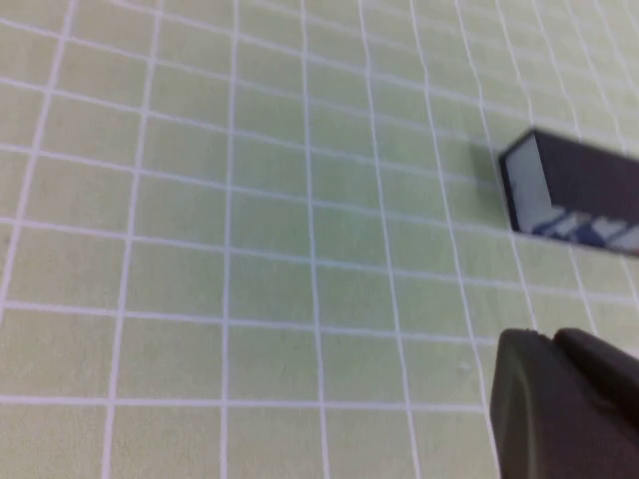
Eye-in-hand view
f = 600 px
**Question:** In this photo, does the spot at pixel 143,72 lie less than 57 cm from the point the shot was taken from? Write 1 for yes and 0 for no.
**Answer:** 1

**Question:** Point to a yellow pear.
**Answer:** This photo doesn't show any yellow pear.

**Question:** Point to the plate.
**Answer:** I don't see the plate anywhere in the frame.

